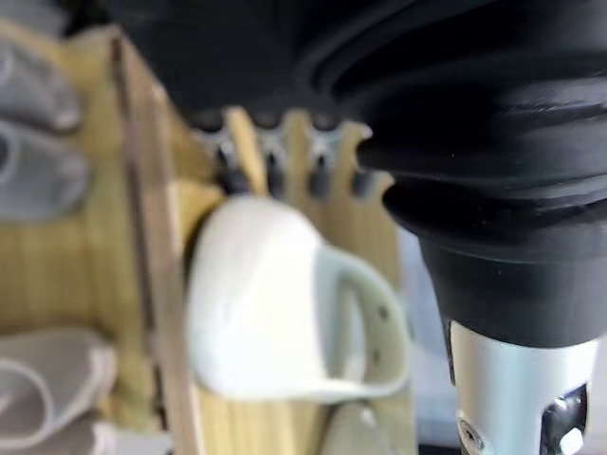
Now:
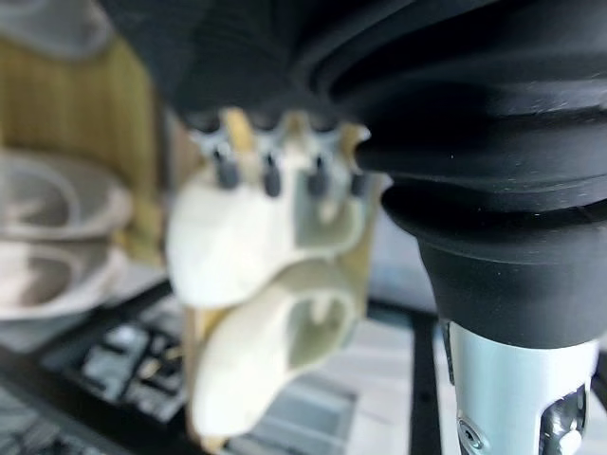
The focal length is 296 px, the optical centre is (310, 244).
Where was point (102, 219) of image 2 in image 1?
[85, 392]
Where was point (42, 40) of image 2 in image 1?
[8, 210]
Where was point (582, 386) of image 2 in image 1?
on the gripper
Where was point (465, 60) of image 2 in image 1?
on the gripper
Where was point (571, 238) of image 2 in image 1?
on the gripper
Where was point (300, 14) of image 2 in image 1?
on the gripper
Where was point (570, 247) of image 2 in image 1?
on the gripper
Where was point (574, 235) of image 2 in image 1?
on the gripper
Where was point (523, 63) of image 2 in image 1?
on the gripper
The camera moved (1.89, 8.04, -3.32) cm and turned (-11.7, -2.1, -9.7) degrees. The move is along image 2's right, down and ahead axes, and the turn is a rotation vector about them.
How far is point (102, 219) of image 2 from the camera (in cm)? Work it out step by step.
Same point in image 1: (85, 392)
Lens distortion: small
Corrected for the turn = (85, 392) rotated by (11.7, 2.1, 9.7) degrees = (100, 286)
Shift in y = 286 - 219 = 67 px
Pixels from centre = 286 - 244 = 42 px
Depth = (focal length * move down - pixels from centre * move ahead) / shift = (296 * 8.04 - 42 * (-3.32)) / 67 = (2379.84 - (-139.44)) / 67 = 2519.28 / 67 = 37.6 cm
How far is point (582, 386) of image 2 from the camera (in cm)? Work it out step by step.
Same point in image 1: it moves with the camera, so can't triangulate
Estimated depth: about 8.8 cm
